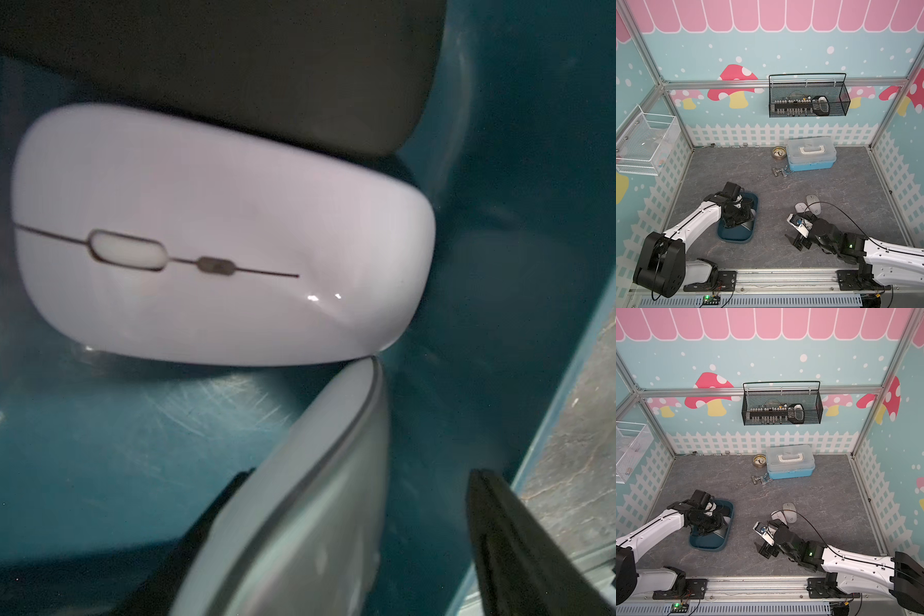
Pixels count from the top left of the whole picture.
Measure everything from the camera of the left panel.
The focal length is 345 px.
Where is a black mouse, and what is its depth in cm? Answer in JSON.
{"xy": [235, 65], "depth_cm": 7.2}
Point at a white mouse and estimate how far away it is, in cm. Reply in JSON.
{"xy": [224, 235], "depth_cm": 8.2}
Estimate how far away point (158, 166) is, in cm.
7.4
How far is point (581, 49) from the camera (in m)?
0.081
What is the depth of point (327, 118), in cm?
8.2
